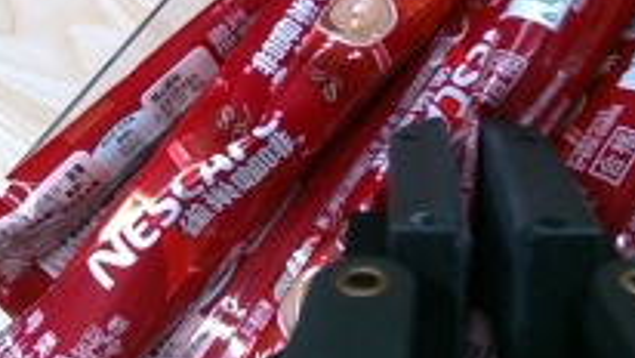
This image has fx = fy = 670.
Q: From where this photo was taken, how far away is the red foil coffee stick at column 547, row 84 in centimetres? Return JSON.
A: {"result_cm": 11.0}
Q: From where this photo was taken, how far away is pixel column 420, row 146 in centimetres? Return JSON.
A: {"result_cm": 9.1}
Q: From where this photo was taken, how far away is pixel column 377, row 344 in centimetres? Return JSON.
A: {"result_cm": 6.1}
